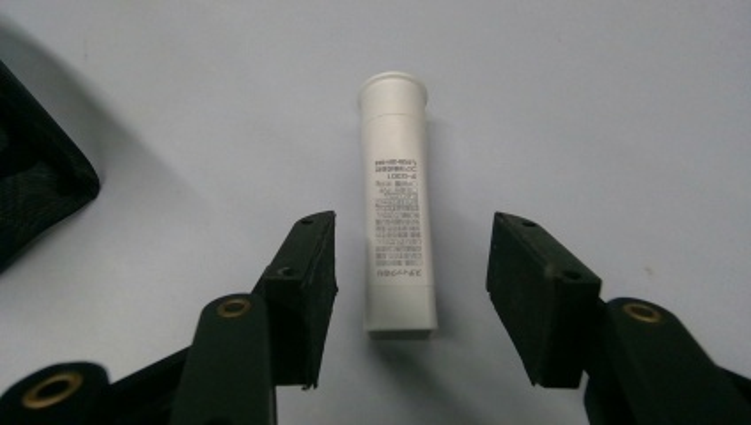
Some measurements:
Seen in the photo, is the pouch positioned left or right of the small white tube?

Left

Is the width of the small white tube smaller than 4 centimeters? Return a boolean.

True

